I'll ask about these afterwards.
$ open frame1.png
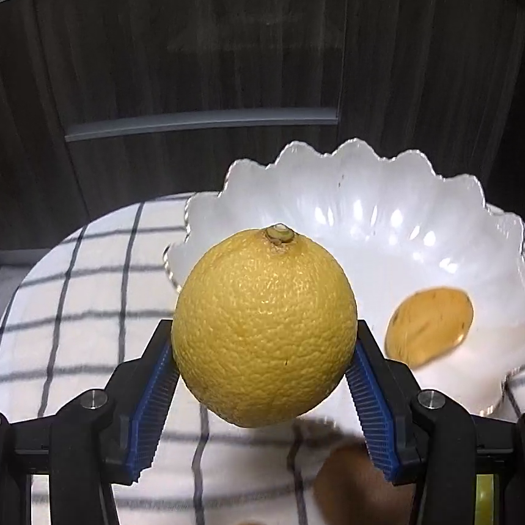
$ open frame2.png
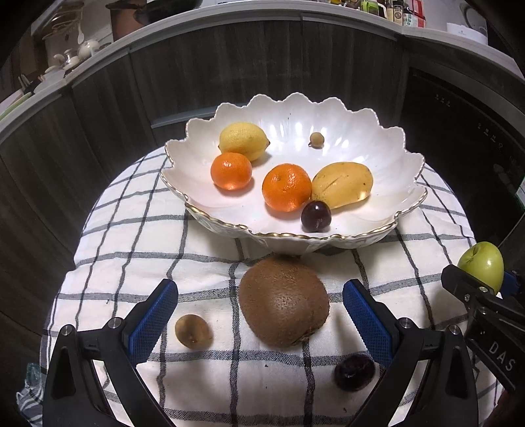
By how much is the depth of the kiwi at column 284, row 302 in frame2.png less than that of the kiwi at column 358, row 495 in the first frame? 4.4 cm
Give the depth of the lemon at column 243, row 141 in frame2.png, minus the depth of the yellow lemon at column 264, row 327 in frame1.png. 14.5 cm
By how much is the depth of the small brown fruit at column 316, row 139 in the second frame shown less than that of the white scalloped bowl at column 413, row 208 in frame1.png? 7.9 cm
